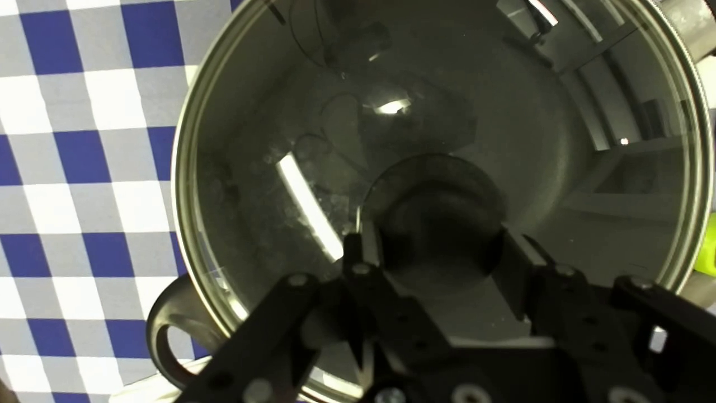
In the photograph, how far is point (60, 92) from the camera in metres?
0.32

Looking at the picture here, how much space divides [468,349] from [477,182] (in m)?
0.08

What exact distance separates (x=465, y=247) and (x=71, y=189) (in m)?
0.34

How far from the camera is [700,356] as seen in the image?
99 mm

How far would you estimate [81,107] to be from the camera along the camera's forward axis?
31.7 cm

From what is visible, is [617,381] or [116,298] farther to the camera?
[116,298]

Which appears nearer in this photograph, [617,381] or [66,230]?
[617,381]

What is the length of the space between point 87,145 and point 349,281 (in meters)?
0.30

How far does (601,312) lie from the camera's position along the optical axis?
100 millimetres

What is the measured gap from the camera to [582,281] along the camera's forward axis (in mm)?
122

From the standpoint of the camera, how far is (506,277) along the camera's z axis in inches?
6.05

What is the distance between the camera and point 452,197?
6.02 inches

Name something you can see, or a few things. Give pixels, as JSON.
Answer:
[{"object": "pot handle", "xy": [198, 315]}, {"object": "lid", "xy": [263, 129]}]

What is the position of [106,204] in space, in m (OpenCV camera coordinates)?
(-0.211, 0.001, 0.341)

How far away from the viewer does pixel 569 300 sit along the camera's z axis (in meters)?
0.10

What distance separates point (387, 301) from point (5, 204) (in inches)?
15.75

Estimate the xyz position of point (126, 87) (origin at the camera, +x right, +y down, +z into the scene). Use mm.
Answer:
(-175, -87, 307)
